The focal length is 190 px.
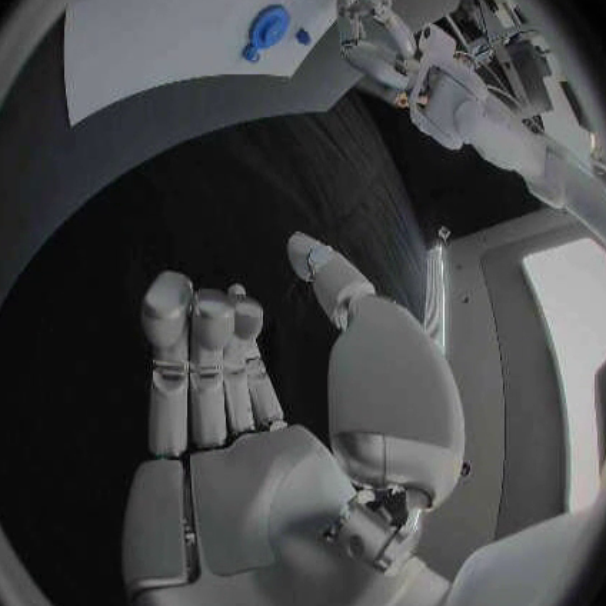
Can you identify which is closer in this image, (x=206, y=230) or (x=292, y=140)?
(x=206, y=230)

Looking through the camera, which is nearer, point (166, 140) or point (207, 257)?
point (166, 140)

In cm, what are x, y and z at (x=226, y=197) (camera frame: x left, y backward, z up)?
(26.1, -60.5, 29.8)

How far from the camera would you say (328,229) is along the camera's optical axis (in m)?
0.989

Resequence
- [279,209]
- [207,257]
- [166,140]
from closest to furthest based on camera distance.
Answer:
1. [166,140]
2. [207,257]
3. [279,209]

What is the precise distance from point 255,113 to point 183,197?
0.305 meters

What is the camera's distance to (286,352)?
67.6cm

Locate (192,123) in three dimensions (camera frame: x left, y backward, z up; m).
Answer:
(0.181, -0.241, 0.248)

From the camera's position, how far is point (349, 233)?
3.728 feet

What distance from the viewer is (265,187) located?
28.87 inches

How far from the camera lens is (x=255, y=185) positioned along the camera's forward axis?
699 millimetres

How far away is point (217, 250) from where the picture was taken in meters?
0.562

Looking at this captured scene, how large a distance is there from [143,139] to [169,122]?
0.044m

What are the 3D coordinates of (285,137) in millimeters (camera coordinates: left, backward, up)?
(80, -861, 683)

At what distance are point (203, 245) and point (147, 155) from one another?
1.087 feet

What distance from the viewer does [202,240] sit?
0.528m

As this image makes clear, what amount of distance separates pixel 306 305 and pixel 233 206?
415mm

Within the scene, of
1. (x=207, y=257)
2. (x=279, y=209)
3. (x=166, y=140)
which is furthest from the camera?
(x=279, y=209)

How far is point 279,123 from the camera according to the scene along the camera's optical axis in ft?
2.778

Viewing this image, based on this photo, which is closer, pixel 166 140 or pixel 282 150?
pixel 166 140

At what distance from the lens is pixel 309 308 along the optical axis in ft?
2.612

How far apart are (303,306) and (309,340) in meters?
0.113

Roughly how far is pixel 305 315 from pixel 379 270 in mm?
855
